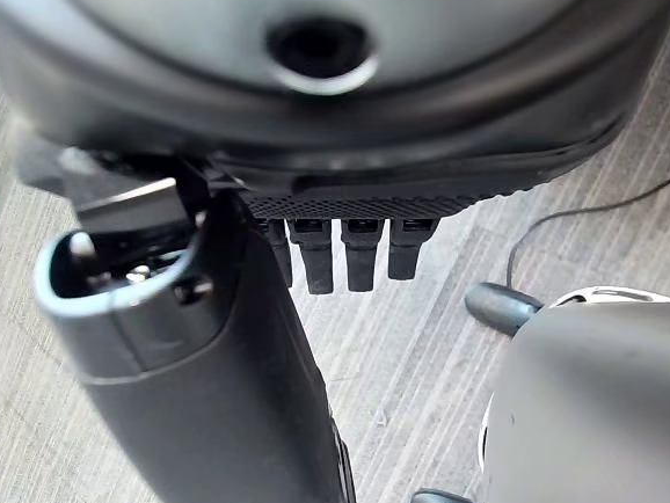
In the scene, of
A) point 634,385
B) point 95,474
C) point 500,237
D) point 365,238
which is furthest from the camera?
point 95,474

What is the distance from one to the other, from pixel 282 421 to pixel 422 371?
582 millimetres

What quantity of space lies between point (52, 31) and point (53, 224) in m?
1.147

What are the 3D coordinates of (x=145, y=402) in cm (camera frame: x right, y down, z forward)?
(-3.1, 2.4, 5.7)

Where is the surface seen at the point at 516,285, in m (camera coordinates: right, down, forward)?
(0.294, 0.056, 0.561)

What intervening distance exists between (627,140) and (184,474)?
691 mm

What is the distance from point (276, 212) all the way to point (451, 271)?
55.1 centimetres

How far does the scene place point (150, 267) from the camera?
0.202ft

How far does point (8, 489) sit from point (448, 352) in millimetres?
1267

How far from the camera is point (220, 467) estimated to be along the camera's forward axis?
0.213 ft

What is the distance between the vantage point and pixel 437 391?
59.1 cm

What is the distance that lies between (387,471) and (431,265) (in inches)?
14.51

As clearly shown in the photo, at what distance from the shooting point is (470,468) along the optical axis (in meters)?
0.567

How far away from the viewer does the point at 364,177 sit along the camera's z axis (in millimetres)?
65

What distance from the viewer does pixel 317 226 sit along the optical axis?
13.8cm

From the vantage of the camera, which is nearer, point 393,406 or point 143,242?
point 143,242

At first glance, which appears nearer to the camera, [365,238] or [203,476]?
[203,476]

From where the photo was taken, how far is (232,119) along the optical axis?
5.0 cm

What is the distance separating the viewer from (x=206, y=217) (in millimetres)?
63

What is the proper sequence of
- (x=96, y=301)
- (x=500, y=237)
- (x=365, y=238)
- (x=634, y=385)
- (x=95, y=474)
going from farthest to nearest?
(x=95, y=474) → (x=500, y=237) → (x=634, y=385) → (x=365, y=238) → (x=96, y=301)

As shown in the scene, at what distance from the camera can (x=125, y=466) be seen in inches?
32.59

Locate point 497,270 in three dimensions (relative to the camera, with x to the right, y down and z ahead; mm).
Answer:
(269, 32, 571)
